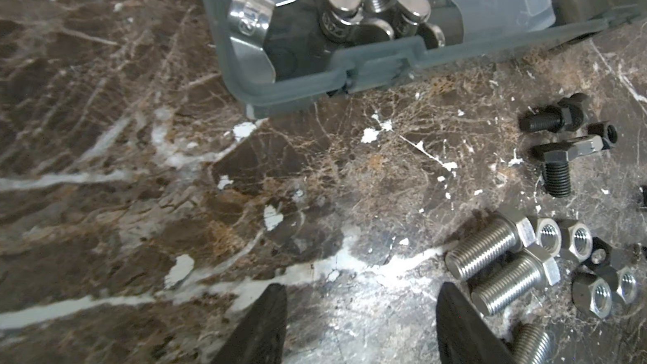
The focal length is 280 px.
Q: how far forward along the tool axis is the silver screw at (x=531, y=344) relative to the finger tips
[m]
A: 0.031 meters
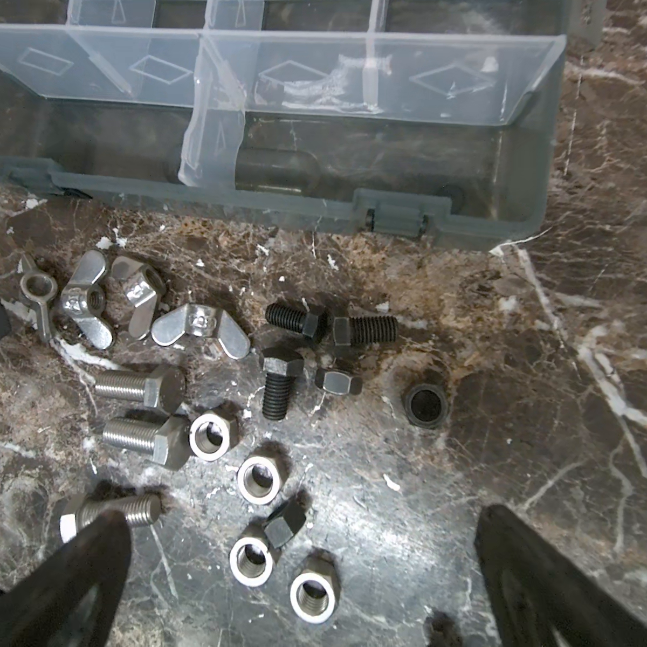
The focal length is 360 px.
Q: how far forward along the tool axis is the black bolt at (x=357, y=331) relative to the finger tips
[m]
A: 0.099 meters
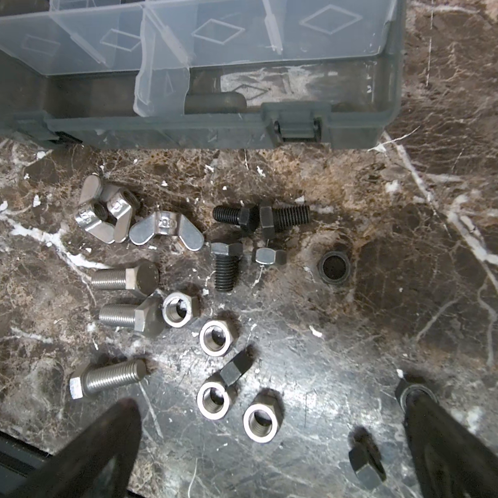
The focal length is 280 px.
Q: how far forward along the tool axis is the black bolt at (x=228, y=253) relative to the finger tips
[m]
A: 0.106 meters
